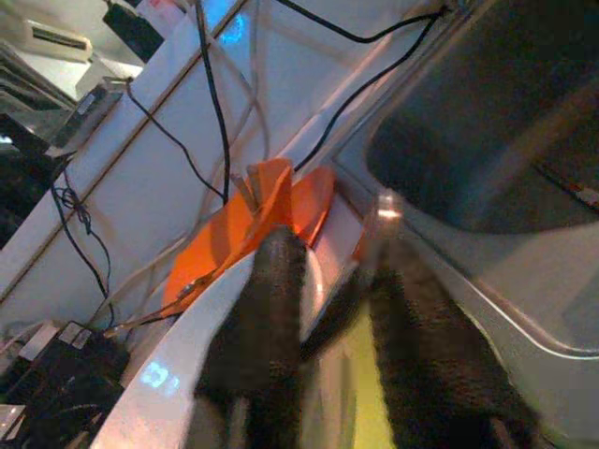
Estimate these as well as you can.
Operator: What's the z-distance of the spot at pixel column 121, row 125 from the camera?
Robot: Roughly 46.5 centimeters
Operator: For the log: distance between the spot at pixel column 150, row 70 and the spot at pixel column 107, row 106?
Robot: Roughly 6.6 centimeters
Operator: Order the spot at pixel column 298, row 253 and the spot at pixel column 182, row 176 by distance to the camera: which is closest?
Robot: The spot at pixel column 298, row 253
Operator: I'm wondering how far the spot at pixel column 147, row 25 is from the spot at pixel column 121, row 125.
Robot: Roughly 14.2 centimeters
Operator: What's the distance from my viewpoint to the spot at pixel column 107, row 106?
Robot: Roughly 44.0 centimeters
Operator: Give me the range from the camera to the spot at pixel column 150, row 70.
Robot: Roughly 44.7 centimeters
